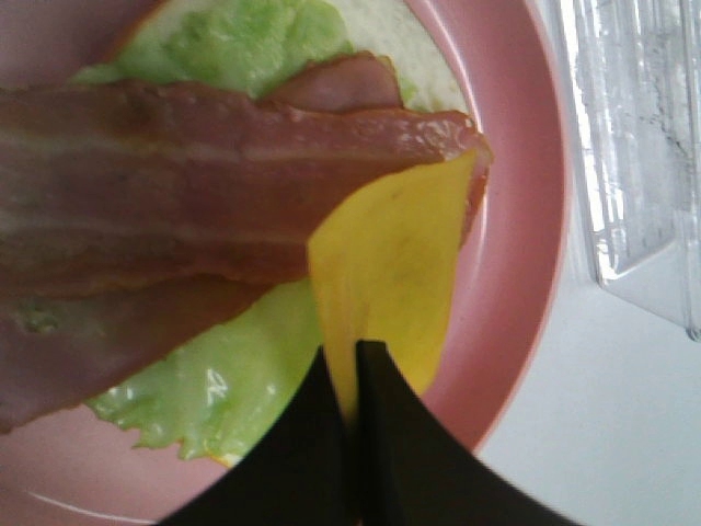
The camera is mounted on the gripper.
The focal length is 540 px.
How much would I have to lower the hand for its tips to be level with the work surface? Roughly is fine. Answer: 6 centimeters
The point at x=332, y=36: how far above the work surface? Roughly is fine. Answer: 3 centimeters
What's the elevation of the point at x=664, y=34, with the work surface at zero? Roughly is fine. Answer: 4 centimeters
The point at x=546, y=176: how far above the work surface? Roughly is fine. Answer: 3 centimeters
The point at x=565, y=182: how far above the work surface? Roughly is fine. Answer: 3 centimeters
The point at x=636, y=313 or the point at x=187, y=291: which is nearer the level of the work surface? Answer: the point at x=636, y=313
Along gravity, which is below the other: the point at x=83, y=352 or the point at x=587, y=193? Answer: the point at x=587, y=193
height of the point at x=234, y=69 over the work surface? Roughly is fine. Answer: 3 centimeters
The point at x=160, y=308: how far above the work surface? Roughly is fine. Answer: 3 centimeters
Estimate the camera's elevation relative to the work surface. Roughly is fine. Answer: 16 centimeters
